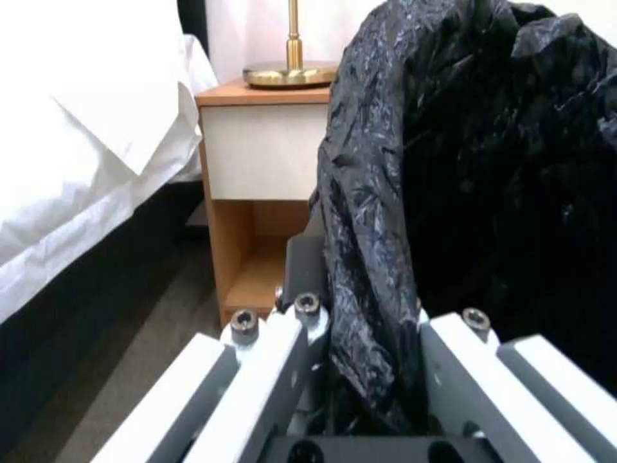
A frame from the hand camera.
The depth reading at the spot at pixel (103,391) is 0.679 meters.
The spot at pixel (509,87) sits 0.157 meters from the camera.
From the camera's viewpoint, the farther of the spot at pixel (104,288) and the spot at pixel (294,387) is the spot at pixel (104,288).
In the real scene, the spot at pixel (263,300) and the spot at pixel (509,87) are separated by 0.688 meters, point to point.
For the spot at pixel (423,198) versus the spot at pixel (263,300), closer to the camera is the spot at pixel (423,198).
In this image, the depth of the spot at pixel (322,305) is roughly 0.101 meters.
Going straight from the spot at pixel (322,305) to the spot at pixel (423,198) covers 0.107 meters.
